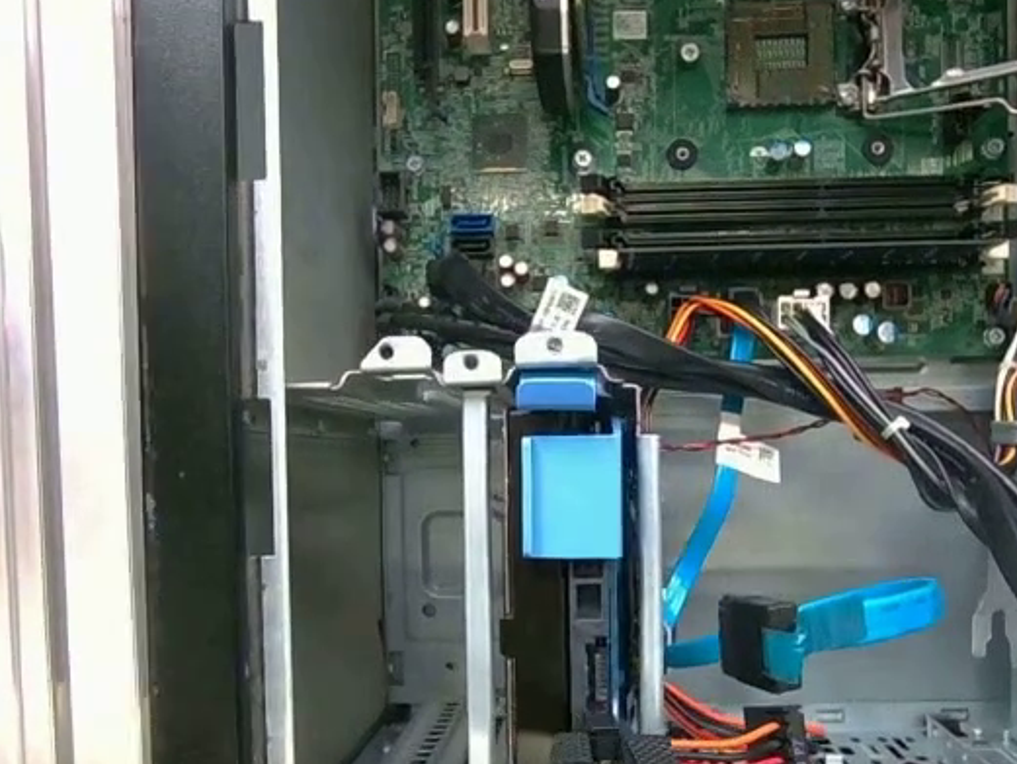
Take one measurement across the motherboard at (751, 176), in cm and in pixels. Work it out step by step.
Real size ≈ 23.8 cm
Opposite edges: (379, 176), (1008, 176)
Apparent size = 1008 − 379 = 629 px
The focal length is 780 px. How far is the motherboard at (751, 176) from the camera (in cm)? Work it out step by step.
Distance = focal length × real size / apparent size = 780 × 23.8 / 629 = 29.5 cm
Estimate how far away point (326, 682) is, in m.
0.24
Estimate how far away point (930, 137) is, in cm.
29.5
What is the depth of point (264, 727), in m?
0.16
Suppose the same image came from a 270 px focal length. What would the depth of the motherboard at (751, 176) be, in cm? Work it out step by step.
Distance = focal length × real size / apparent size = 270 × 23.8 / 629 = 10.2 cm
